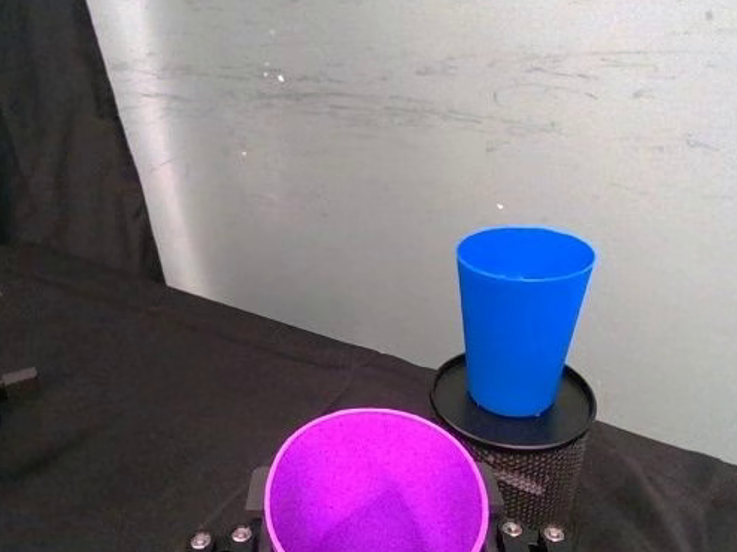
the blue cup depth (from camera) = 264mm
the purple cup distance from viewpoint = 166mm
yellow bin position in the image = not in view
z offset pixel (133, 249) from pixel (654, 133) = 334mm
